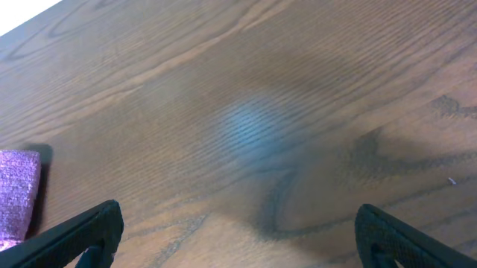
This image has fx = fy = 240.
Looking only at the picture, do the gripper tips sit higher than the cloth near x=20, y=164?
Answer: No
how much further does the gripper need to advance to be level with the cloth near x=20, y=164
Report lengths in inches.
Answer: 6.1 inches
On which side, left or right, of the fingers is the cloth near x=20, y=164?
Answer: Left
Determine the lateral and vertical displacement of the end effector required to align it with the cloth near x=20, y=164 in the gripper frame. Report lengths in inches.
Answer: 9.6 inches left and 2.9 inches down
